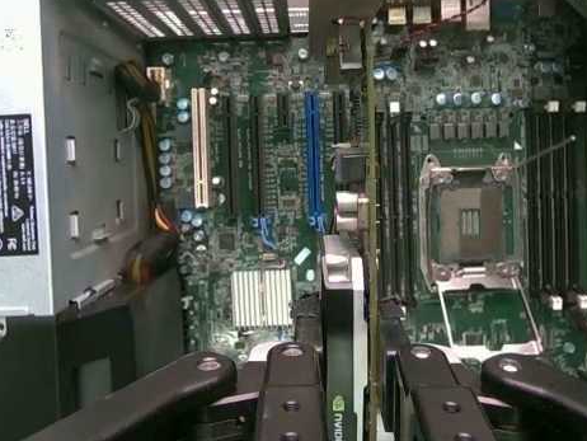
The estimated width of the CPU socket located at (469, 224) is 77 mm.
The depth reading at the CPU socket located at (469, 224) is 373 mm.
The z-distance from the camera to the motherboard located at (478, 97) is 369 mm.
